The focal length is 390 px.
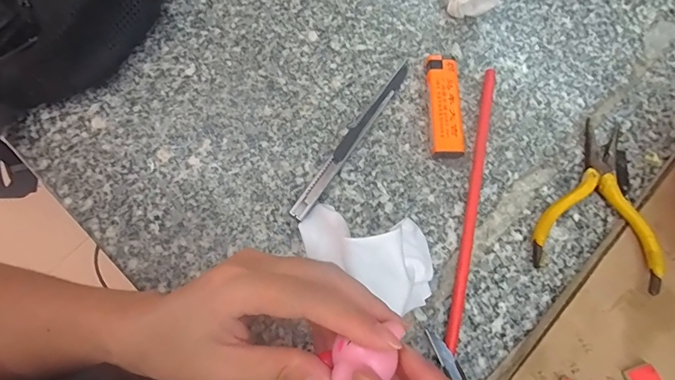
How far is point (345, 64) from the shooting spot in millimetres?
308

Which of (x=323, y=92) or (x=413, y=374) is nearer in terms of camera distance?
(x=413, y=374)

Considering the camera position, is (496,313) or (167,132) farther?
(167,132)

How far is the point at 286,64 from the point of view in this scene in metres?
0.307

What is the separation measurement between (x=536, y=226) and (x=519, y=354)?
0.086 metres

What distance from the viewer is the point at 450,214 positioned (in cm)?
27.7

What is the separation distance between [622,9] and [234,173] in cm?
34.6

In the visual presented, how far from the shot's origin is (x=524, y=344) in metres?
0.251

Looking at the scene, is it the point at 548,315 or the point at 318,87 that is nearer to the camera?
the point at 548,315

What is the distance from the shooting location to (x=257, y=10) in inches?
12.63

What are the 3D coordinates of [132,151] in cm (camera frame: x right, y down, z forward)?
(-15.2, -2.8, 28.6)

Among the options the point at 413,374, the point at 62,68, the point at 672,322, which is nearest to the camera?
the point at 413,374

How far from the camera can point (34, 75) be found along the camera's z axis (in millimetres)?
273

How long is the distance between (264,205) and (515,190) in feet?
0.599

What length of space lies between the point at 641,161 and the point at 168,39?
0.378m

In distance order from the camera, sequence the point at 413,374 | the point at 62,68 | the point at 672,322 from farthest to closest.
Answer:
the point at 62,68 → the point at 672,322 → the point at 413,374

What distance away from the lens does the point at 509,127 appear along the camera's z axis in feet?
0.969

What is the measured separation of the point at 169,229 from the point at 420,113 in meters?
0.203

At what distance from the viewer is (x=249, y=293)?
165 mm

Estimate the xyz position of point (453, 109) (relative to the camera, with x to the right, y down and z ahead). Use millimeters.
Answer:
(85, -59, 284)

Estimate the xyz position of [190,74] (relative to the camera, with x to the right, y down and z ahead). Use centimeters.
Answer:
(-11.6, -9.0, 30.3)

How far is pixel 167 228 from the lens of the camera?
0.271 m

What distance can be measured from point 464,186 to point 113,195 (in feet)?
0.830
